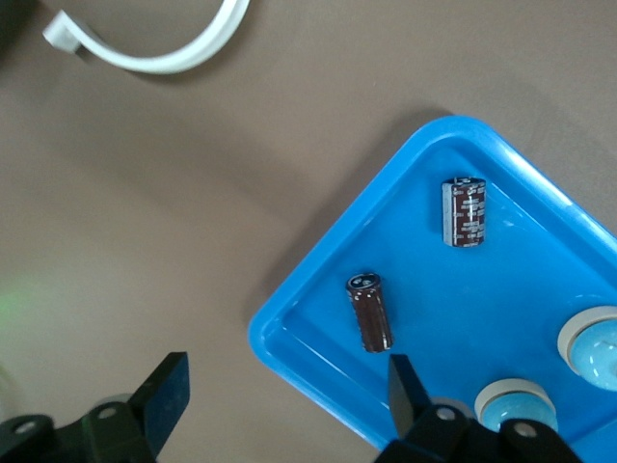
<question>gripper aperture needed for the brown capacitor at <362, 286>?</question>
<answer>approximately 0.9 inches</answer>
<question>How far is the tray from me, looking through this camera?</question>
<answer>approximately 12.4 inches</answer>
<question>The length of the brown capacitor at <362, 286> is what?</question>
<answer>approximately 2.6 inches</answer>
